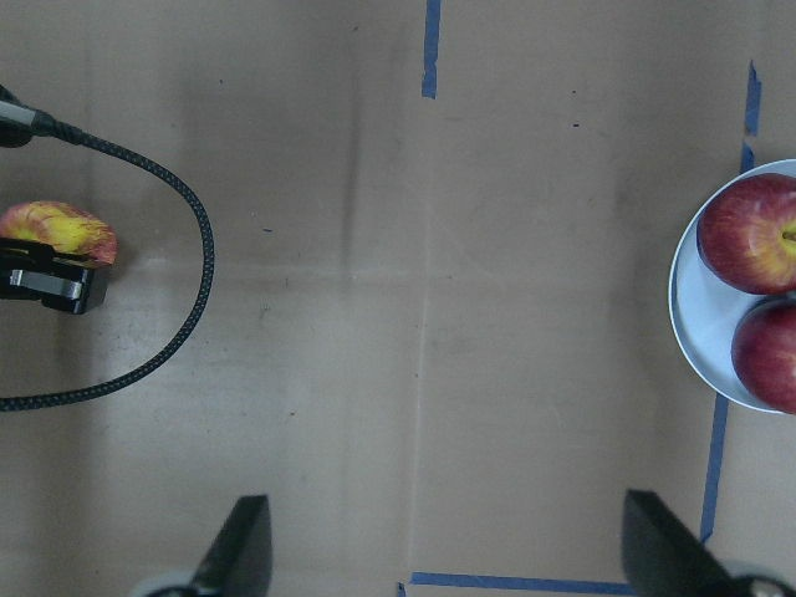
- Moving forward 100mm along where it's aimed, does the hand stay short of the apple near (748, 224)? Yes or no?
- yes
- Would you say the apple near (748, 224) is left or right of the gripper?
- right
